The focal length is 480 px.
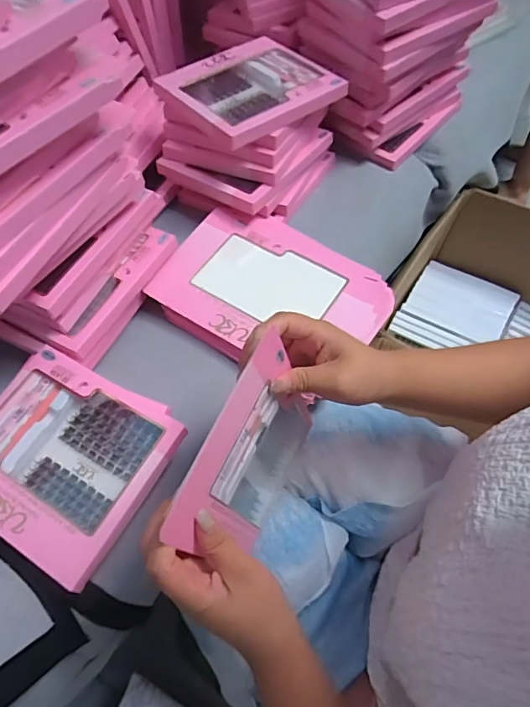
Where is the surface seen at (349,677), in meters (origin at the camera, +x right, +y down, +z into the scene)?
(0.075, 0.291, 0.437)

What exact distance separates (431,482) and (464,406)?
131 millimetres

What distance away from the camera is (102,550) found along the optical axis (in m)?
0.40

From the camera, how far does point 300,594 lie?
18.35 inches

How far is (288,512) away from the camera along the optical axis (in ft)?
1.67

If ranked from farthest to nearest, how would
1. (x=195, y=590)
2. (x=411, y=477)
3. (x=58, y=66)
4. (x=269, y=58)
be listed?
(x=269, y=58) → (x=411, y=477) → (x=58, y=66) → (x=195, y=590)

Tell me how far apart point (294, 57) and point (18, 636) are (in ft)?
2.30

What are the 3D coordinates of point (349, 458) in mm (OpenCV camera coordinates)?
(91, 115, 531)

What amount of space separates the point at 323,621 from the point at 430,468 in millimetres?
187

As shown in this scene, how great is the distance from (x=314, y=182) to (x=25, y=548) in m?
0.56

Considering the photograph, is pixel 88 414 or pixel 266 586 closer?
pixel 266 586

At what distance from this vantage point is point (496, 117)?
98.4 cm

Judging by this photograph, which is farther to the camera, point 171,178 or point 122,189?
point 171,178

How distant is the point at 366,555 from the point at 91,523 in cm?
29.1

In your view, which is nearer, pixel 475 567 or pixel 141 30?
pixel 475 567

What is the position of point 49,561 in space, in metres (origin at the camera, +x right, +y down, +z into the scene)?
(-0.176, 0.170, 0.385)

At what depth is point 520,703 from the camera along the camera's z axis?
0.686 feet

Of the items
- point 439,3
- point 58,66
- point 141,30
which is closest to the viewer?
point 58,66

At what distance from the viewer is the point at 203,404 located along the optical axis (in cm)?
51.4

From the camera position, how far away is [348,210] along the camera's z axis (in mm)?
709

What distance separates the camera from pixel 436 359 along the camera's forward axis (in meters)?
0.41

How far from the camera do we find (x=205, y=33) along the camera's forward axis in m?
0.78

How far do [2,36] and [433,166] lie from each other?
0.62m
